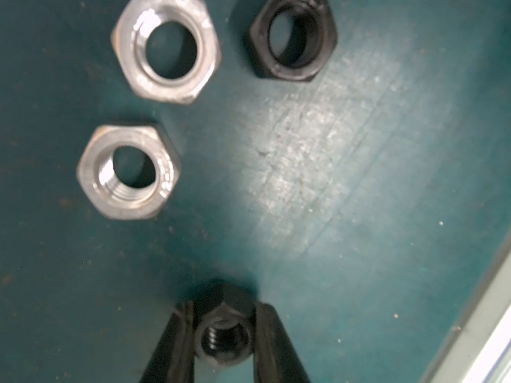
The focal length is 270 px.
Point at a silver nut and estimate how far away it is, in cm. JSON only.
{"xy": [158, 5], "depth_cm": 6.3}
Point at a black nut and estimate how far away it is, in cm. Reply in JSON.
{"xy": [304, 3], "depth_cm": 6.7}
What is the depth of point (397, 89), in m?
0.084
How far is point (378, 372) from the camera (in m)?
0.114
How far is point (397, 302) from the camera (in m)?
0.105
